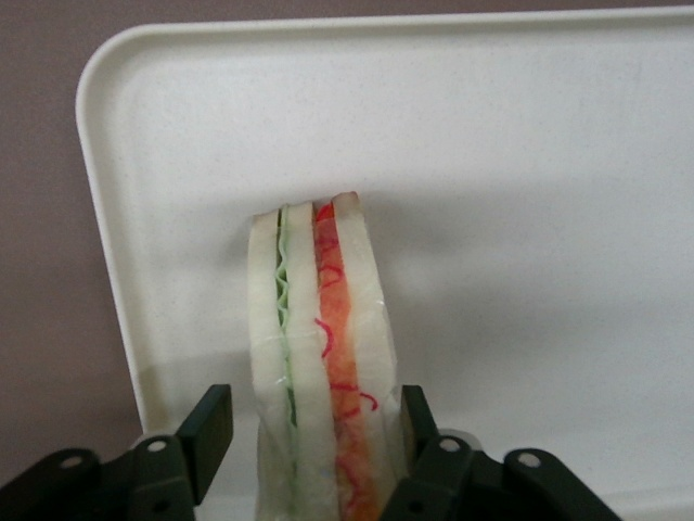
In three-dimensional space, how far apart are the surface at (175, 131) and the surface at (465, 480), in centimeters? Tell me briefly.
Looks like 16.2 cm.

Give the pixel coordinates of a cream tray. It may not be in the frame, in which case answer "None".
(521, 163)

